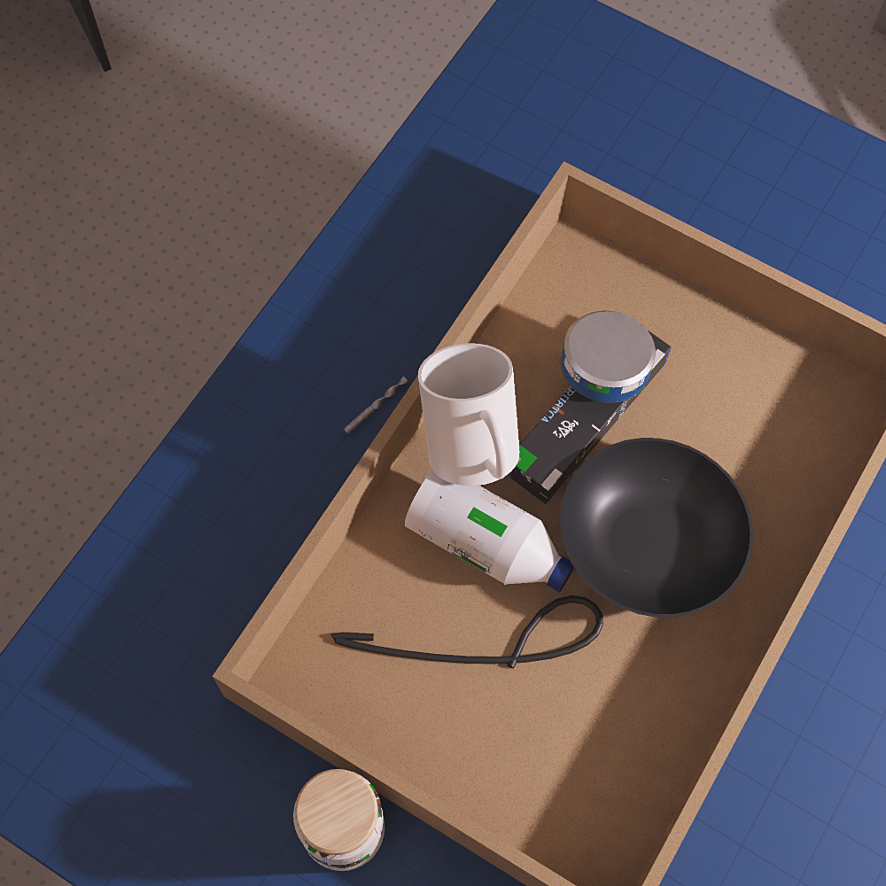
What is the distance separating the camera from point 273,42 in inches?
105.99

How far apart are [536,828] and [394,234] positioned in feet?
1.980

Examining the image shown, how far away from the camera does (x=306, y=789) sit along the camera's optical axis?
116.6cm

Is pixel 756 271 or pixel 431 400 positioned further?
pixel 756 271

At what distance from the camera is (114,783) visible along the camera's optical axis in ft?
4.152

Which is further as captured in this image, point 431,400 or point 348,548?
point 348,548

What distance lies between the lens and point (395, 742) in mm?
1278

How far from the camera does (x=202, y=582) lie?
1.337m

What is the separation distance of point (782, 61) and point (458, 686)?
1.768m

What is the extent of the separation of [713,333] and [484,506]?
31.5 centimetres

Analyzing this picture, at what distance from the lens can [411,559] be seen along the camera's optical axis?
134.3 cm

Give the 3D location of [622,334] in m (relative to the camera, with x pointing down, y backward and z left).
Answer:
(-0.100, -1.352, -0.166)

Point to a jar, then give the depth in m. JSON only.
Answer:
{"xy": [339, 819], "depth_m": 1.157}

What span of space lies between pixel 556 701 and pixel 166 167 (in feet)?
5.222

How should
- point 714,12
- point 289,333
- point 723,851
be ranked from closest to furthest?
point 723,851, point 289,333, point 714,12

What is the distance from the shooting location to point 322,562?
1319 mm

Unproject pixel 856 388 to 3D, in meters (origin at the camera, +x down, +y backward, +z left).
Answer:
(-0.053, -1.413, -0.400)

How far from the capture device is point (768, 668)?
1232mm
